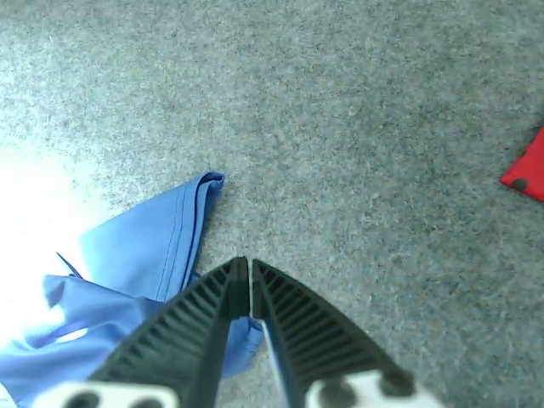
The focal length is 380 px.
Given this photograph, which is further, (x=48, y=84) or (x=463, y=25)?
(x=48, y=84)

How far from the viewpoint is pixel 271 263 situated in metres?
0.30

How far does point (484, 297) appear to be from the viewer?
0.912 feet

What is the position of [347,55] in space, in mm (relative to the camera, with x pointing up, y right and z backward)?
(120, 61, -310)

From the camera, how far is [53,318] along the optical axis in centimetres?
25.6

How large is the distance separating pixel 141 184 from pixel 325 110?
0.541 feet

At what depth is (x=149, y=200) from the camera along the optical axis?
1.038ft

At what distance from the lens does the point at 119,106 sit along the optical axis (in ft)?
1.09

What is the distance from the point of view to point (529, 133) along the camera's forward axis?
28.4cm

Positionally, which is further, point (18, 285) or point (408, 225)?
point (18, 285)

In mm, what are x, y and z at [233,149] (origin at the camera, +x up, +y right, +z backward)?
(46, -31, -315)

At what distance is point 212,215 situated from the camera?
12.26 inches

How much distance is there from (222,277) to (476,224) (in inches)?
9.14

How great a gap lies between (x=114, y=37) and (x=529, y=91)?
0.34 metres

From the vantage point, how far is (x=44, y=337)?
0.26 m

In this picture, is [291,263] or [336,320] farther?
[291,263]

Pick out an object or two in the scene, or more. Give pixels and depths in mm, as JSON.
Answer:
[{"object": "blue shirt", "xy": [144, 246], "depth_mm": 307}]

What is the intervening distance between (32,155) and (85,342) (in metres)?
0.18
